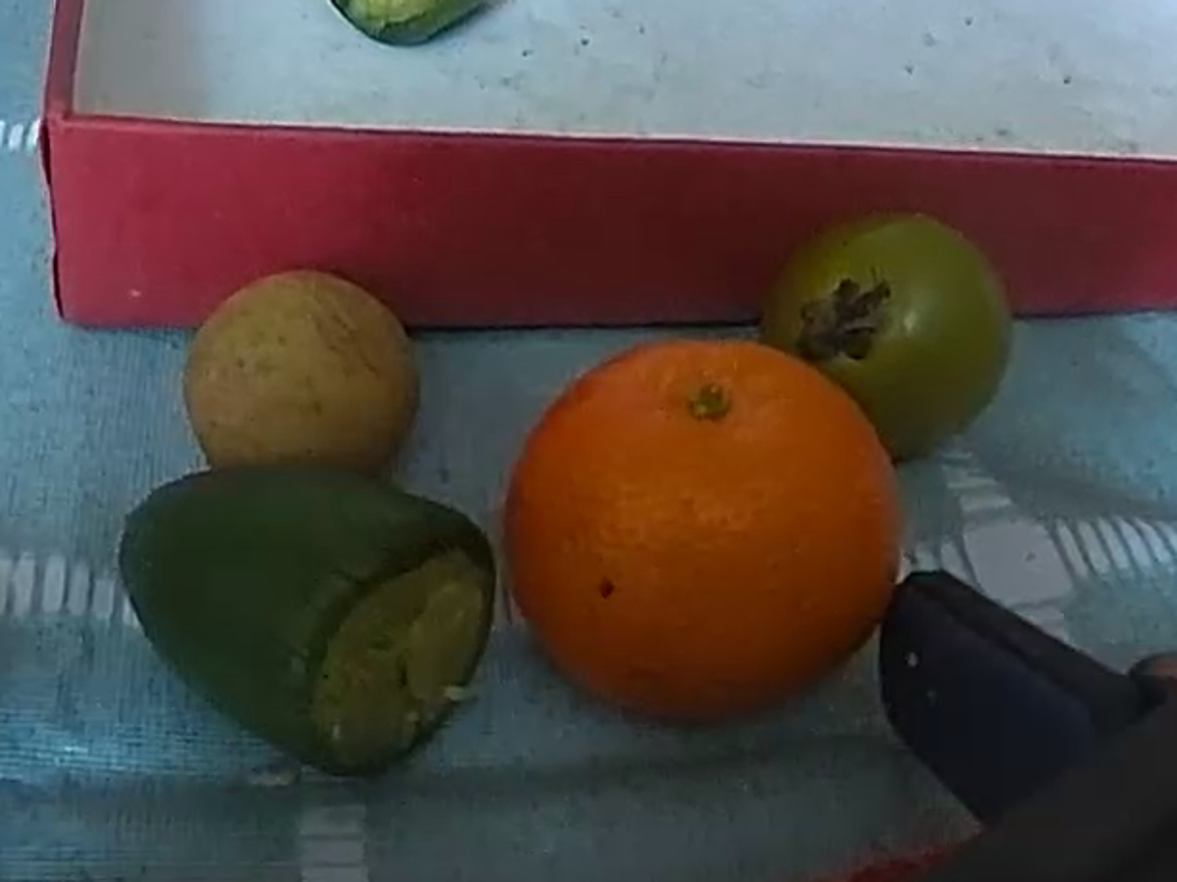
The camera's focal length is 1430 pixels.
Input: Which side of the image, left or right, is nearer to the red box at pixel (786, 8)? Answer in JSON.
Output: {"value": "right"}
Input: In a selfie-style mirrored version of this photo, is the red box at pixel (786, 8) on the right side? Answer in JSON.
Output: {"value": "no"}
